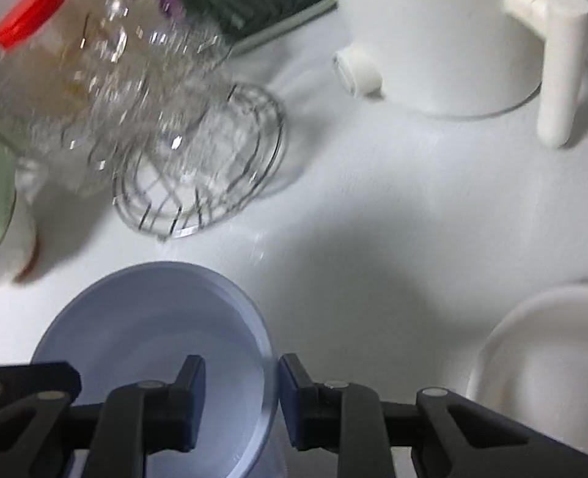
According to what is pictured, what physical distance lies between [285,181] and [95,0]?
0.254 meters

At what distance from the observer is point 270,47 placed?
43.5cm

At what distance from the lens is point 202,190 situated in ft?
1.212

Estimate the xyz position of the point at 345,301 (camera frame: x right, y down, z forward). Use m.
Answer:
(0.033, 0.040, 0.287)

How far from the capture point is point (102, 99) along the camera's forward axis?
0.268m

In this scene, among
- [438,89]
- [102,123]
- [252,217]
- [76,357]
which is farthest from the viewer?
[252,217]

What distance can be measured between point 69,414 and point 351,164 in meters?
0.285

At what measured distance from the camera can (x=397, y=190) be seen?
312 millimetres

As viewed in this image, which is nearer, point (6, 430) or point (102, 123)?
point (6, 430)

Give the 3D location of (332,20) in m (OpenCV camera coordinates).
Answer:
(0.044, -0.223, 0.427)

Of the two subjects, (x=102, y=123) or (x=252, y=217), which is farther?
(x=252, y=217)

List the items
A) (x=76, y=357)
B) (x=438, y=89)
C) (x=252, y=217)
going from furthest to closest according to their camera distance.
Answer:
1. (x=252, y=217)
2. (x=438, y=89)
3. (x=76, y=357)

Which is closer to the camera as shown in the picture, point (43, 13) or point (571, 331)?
point (571, 331)

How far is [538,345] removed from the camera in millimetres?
223

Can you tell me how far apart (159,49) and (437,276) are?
273mm

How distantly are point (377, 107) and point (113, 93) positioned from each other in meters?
0.203

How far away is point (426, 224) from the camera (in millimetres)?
292

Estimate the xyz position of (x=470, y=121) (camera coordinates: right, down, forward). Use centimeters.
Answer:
(13.5, -8.8, 31.8)

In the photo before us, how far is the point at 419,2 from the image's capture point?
0.761 ft

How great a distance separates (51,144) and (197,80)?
0.541ft

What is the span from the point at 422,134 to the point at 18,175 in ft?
1.576

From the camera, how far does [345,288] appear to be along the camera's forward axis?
290mm

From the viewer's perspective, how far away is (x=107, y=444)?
6.6 cm
